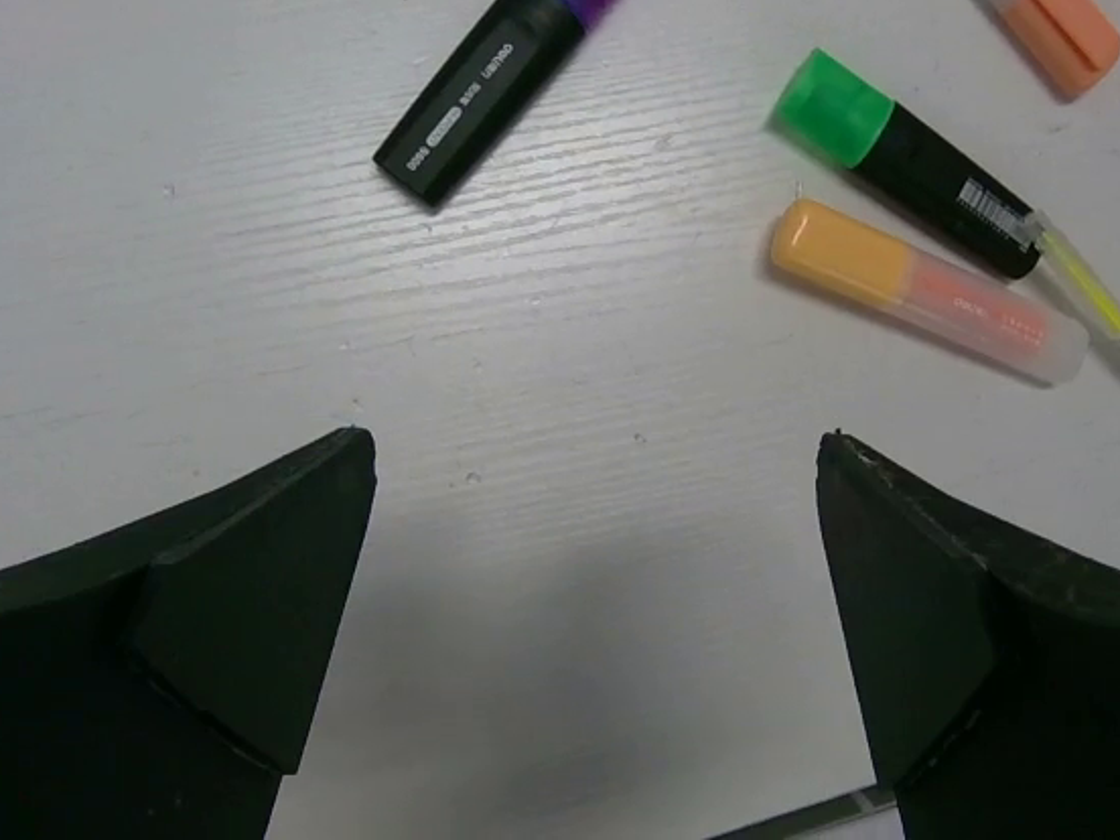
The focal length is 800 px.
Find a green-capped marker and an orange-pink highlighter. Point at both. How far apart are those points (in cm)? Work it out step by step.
Green-capped marker: at (830, 110), depth ~ 25.2 cm
Orange-pink highlighter: at (822, 246), depth ~ 24.8 cm
Gap across the image ~ 4.4 cm
Depth gap = 25.2 - 24.8 = 0.4 cm
Distance = sqrt(gap across the image**2 + depth gap**2) = sqrt(4.4**2 + 0.4**2) = 4.4 cm
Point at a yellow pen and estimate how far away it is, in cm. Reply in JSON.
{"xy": [1074, 276], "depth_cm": 27.4}
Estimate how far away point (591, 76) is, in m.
0.26
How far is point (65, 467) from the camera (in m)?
0.23
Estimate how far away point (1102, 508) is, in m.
0.28
